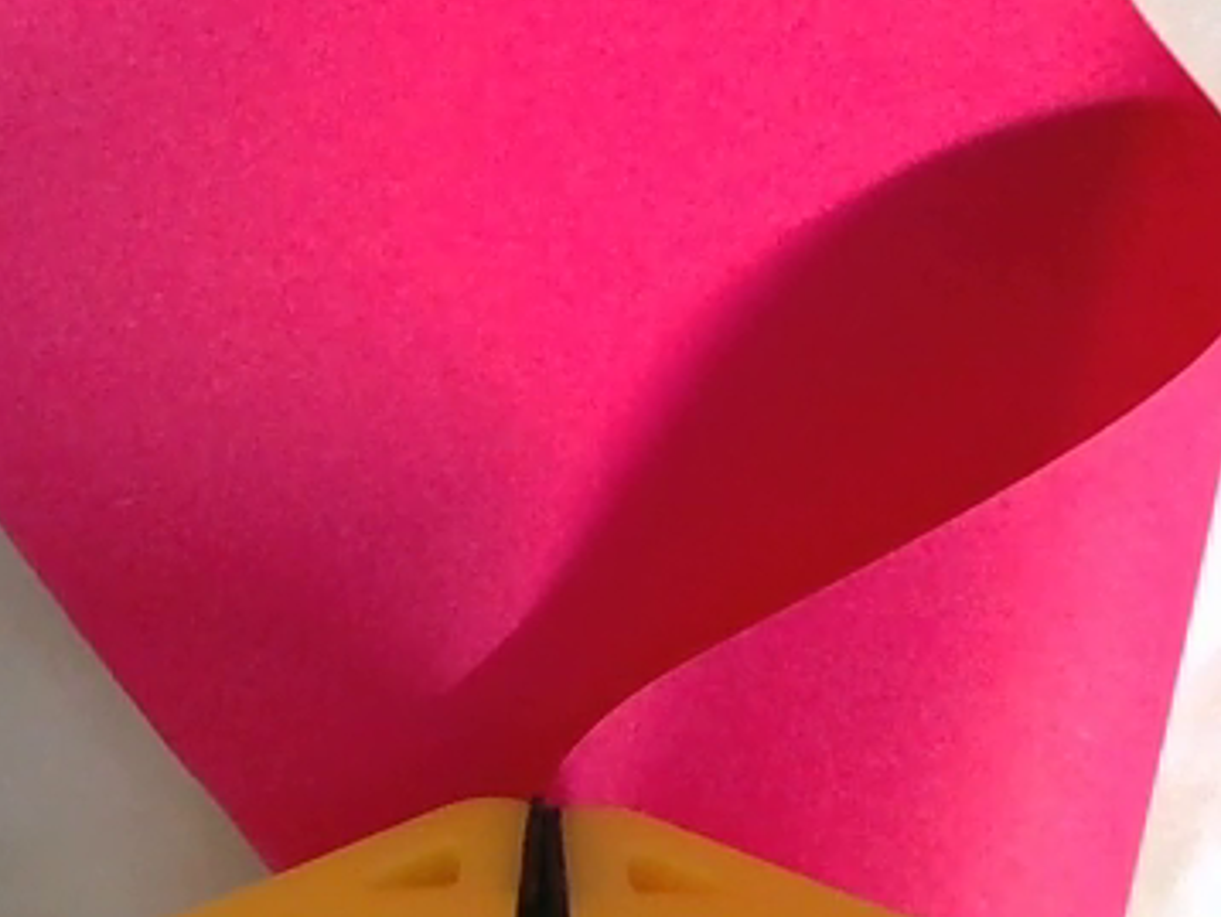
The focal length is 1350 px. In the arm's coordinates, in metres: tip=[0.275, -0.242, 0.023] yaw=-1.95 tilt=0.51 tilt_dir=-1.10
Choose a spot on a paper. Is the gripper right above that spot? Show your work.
Paper: at (503, 230)
Where the gripper would land: (507, 819)
Error right in the image: about -0.001 m
Error up in the image: about 0.045 m
Image right, in the arm's axes = (cos(yaw), sin(yaw)) = (cos(-1.95), sin(-1.95)) = (-0.370, -0.929)
Image up, in the arm's axes = (-sin(yaw), cos(yaw)) = (0.929, -0.370)
Move = error right * image right + error up * image up = -0.001 * (-0.370, -0.929) + 0.045 * (0.929, -0.370) = (0.042, -0.016) m
Goal = tip + move = (0.275, -0.242) + (0.042, -0.016) = (0.317, -0.258) m
Length of the move = sqrt(0.042^2 + (-0.016)^2) = 0.045 m
Lined up (within 0.02 m)? 0.045 >= 0.02, so no
